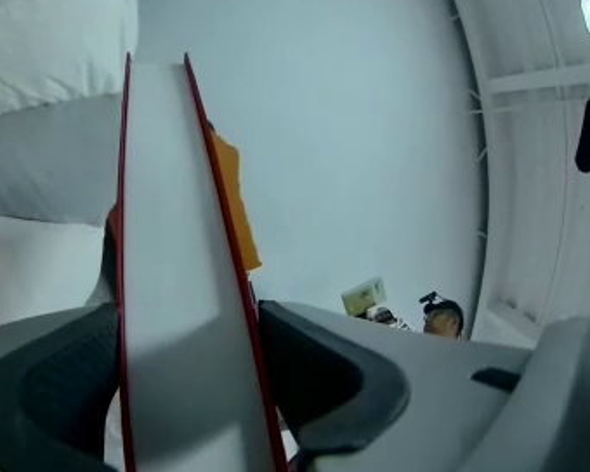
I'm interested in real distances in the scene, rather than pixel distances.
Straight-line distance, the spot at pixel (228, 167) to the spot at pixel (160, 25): 100 centimeters.
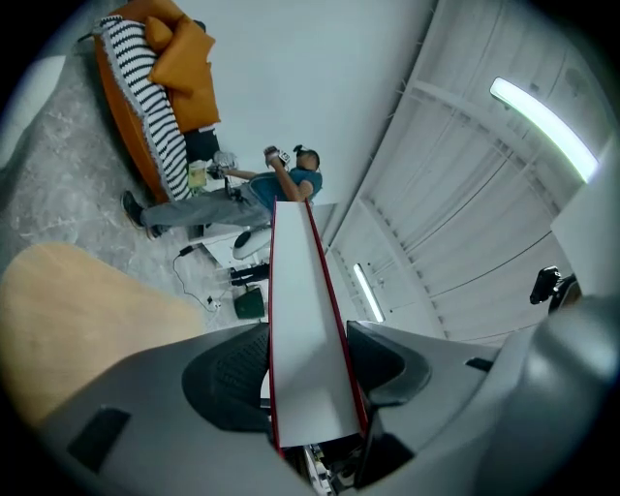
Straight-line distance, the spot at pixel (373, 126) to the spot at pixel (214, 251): 279 centimeters.
